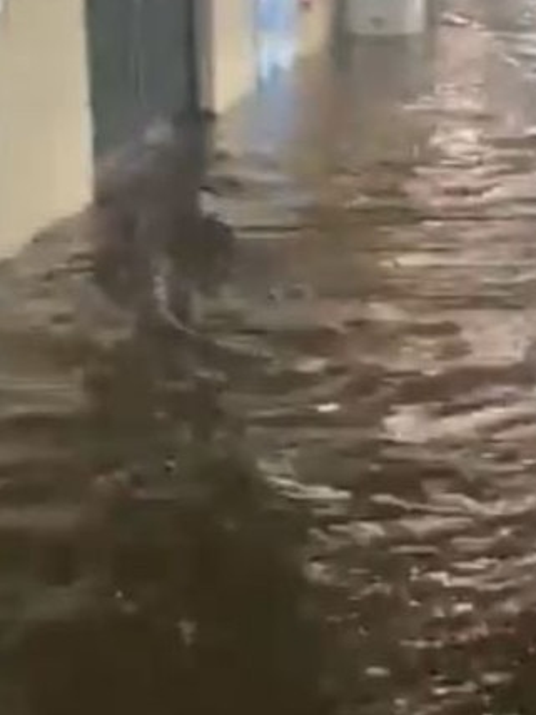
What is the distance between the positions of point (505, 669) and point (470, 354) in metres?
1.81

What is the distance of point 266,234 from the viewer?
6322 mm

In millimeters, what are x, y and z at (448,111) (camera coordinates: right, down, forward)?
(838, -1146, 8769)

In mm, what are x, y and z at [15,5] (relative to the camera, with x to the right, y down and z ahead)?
(-803, -1120, 6045)

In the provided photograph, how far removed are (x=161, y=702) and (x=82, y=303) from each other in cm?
249

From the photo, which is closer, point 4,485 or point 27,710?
point 27,710

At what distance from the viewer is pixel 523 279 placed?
5.66 m

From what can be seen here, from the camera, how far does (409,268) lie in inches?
229

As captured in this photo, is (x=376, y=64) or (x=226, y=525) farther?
(x=376, y=64)

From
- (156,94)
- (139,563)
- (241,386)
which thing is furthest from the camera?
(156,94)

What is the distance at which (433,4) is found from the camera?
12.6 m

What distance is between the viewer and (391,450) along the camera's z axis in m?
4.20

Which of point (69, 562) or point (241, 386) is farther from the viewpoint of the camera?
point (241, 386)

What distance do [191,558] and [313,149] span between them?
173 inches

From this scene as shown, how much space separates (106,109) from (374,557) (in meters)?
4.12

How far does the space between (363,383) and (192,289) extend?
1.06 m

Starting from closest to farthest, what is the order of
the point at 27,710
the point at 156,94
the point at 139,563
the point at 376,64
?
the point at 27,710
the point at 139,563
the point at 156,94
the point at 376,64

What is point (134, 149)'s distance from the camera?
307 inches

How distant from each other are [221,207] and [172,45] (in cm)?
187

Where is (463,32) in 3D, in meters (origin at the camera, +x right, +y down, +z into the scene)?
(1.23, -2.05, 11.90)

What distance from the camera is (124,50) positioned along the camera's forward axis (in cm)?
769

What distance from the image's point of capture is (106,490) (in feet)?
13.1

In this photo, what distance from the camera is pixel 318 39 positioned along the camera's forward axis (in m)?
11.1
